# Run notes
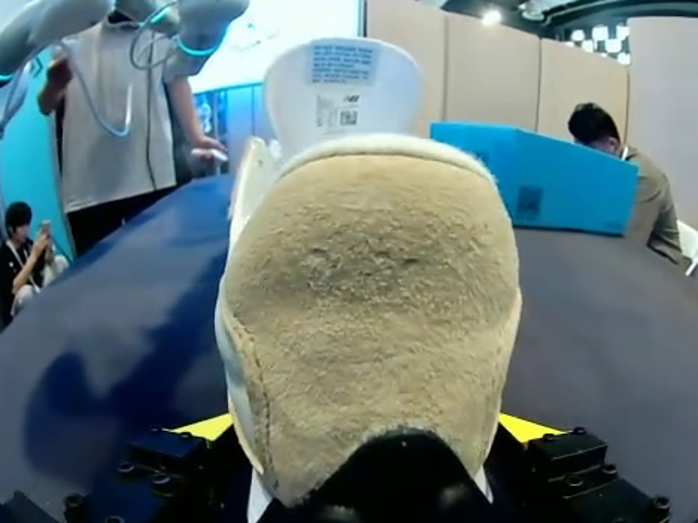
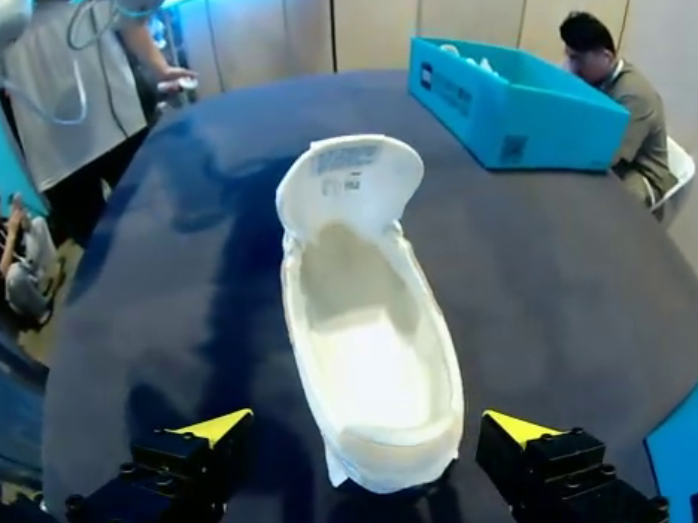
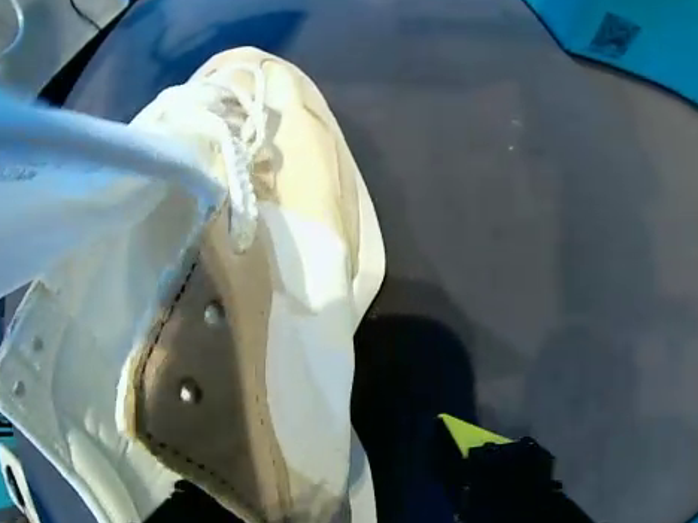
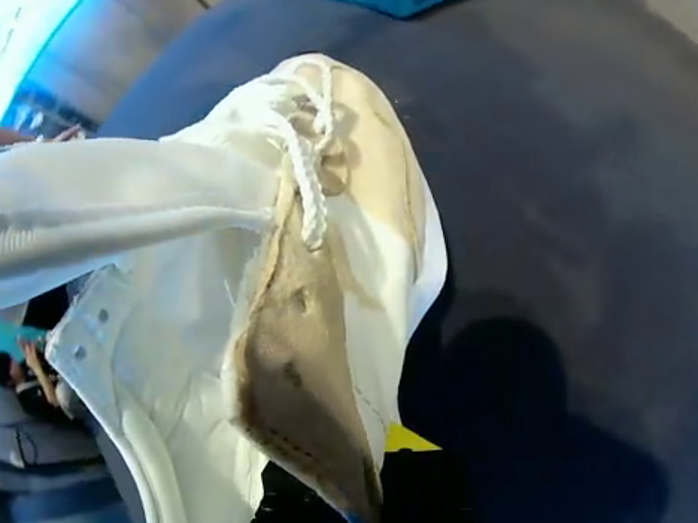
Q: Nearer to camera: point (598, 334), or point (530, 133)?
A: point (598, 334)
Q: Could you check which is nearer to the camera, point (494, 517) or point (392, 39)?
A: point (494, 517)
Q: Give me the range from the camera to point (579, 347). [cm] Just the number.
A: 13.8
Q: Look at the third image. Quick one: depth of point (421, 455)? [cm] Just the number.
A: 12.3
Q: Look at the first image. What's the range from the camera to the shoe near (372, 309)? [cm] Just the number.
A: 5.1
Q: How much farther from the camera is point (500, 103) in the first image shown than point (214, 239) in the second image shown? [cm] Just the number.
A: 163.2
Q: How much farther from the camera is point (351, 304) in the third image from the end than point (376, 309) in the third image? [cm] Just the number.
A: 10.5
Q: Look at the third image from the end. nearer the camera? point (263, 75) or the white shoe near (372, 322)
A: white shoe near (372, 322)
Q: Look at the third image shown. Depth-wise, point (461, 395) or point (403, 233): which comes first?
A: point (461, 395)
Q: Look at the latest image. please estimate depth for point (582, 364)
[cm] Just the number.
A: 13.4
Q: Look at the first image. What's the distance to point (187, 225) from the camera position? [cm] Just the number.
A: 43.1
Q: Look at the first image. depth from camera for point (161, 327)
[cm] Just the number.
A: 20.3
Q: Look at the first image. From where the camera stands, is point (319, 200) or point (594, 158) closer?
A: point (319, 200)
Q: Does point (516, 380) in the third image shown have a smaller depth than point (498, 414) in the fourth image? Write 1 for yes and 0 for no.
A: 1
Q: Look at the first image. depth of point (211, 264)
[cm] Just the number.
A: 30.0
